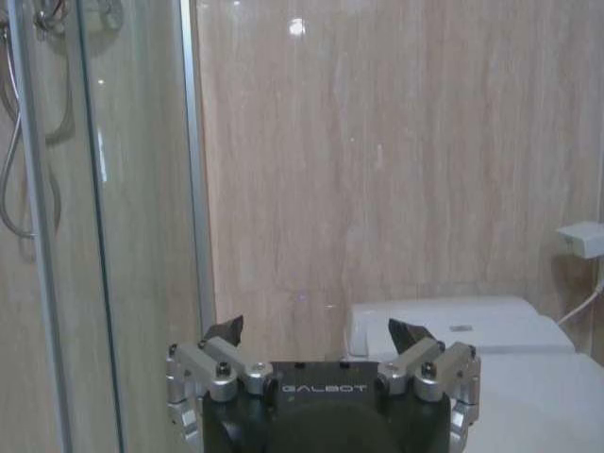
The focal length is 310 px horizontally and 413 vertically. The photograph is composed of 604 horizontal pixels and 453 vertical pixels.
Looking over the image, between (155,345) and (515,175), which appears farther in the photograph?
(515,175)

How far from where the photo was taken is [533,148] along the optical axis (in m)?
0.814

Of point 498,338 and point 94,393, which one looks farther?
point 498,338

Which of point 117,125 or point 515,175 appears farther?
point 515,175

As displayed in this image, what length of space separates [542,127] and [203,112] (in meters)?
0.902

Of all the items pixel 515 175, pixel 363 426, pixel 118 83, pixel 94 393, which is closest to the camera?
pixel 363 426

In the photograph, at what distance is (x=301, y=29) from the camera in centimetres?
79.7

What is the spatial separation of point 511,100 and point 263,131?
0.656 metres

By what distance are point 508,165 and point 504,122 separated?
0.087 metres

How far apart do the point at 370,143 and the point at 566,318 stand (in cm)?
59.5

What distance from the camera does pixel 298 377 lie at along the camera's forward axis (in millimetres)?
139

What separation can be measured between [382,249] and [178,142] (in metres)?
0.577

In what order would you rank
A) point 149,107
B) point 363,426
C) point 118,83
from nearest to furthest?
point 363,426 → point 118,83 → point 149,107

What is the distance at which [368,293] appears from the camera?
86.2 cm

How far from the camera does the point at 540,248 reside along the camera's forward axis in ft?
2.753

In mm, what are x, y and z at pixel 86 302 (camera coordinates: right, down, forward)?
(-336, 79, 459)

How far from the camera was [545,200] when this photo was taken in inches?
32.56

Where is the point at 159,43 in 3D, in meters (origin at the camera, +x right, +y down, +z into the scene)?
(-0.343, -0.325, 0.698)

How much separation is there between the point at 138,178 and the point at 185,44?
34.5cm

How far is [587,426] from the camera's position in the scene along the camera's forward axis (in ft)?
1.451

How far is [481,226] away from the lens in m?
0.839

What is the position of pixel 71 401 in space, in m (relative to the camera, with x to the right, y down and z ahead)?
(-0.337, 0.179, 0.432)

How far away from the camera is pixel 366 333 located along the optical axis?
25.70 inches
